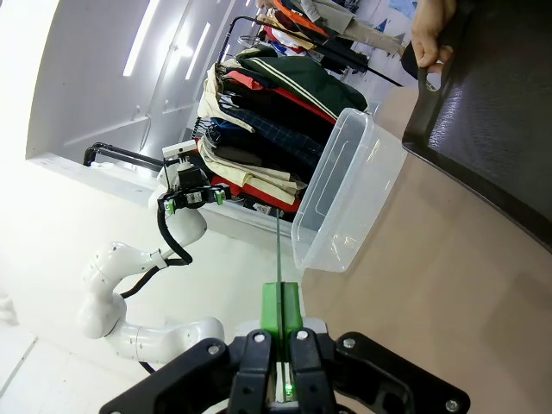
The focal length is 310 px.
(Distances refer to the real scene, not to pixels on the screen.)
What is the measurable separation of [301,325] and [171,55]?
439.3cm

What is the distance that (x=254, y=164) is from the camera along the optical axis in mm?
1805

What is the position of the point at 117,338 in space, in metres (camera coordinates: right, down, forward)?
(-0.449, 0.347, 0.753)

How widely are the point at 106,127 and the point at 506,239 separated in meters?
3.312

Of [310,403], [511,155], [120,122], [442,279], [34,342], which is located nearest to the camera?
[310,403]

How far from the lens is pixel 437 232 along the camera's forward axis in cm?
38.8

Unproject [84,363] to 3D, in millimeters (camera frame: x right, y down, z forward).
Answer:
(-1848, 1425, 2357)

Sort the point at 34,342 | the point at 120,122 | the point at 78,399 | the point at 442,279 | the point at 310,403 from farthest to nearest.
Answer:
the point at 120,122
the point at 34,342
the point at 78,399
the point at 442,279
the point at 310,403

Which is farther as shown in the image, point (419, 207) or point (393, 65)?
point (393, 65)

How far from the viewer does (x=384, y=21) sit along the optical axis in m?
3.352

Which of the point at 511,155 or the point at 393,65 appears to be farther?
the point at 393,65

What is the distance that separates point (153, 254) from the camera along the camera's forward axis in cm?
80.2

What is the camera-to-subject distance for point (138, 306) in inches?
80.94

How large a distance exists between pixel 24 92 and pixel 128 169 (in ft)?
3.168

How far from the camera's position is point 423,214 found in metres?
0.435

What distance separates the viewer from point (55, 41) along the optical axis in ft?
4.620

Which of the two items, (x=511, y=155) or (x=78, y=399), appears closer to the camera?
(x=511, y=155)

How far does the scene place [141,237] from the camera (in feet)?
6.058

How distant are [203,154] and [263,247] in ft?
2.223

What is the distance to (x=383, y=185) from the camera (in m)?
0.538

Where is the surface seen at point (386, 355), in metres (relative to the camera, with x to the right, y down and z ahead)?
(0.040, 0.051, 0.101)

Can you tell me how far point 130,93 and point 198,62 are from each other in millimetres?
2515

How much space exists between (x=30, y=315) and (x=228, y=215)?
2194mm
